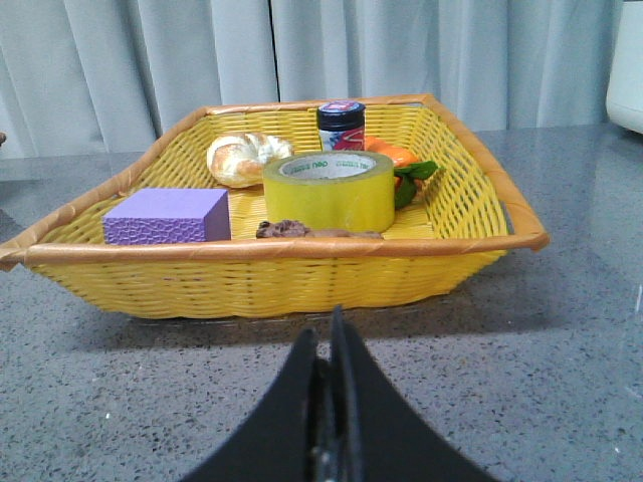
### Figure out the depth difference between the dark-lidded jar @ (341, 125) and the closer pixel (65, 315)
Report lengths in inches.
5.7 inches.

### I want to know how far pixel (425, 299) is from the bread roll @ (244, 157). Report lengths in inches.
10.2 inches.

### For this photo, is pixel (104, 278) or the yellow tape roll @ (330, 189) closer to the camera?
Pixel (104, 278).

